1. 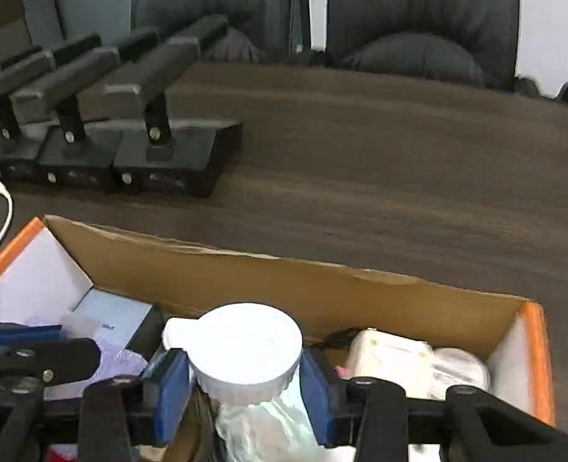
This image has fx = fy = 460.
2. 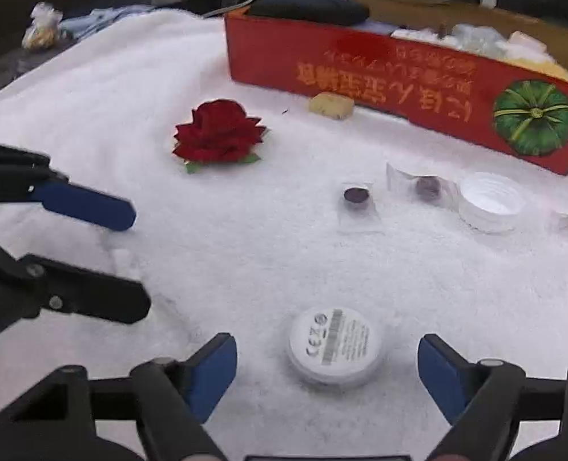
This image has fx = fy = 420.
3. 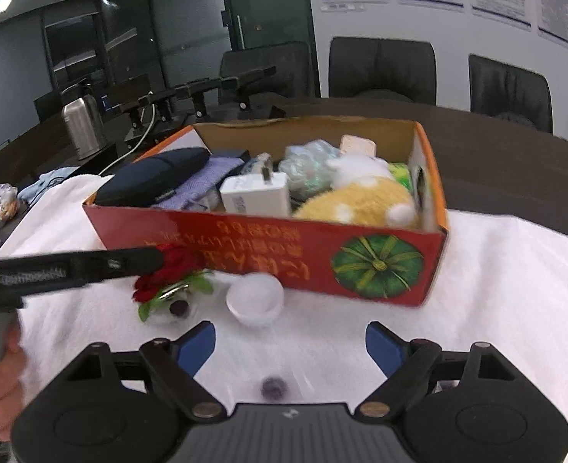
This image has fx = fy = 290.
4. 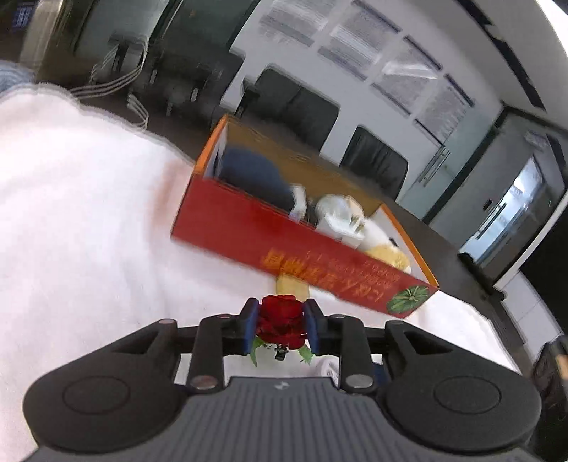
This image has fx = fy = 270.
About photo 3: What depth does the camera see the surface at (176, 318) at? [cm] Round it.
20

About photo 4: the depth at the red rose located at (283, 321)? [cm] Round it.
14

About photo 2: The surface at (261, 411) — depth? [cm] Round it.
15

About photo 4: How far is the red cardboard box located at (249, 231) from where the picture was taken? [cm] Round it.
21

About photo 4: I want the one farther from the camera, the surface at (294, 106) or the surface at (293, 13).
surface at (293, 13)

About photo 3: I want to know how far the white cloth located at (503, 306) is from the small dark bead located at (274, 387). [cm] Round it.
18

